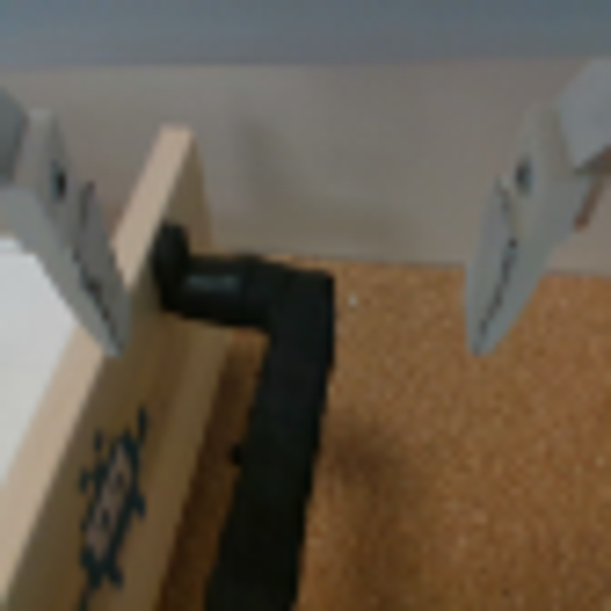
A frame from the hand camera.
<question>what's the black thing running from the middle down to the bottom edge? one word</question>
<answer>Handle</answer>
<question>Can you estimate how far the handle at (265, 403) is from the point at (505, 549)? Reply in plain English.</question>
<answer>Straight-line distance, the point at (505, 549) to the handle at (265, 403): 19.0 cm.</answer>
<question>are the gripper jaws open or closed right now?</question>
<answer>The gripper jaws are open.</answer>
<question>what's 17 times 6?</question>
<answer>It's 102.</answer>
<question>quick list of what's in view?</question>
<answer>Two grey gripper fingers, a wooden panel with a dark printed design, a black handle, a brown speckled surface and a pale grey backdrop.</answer>
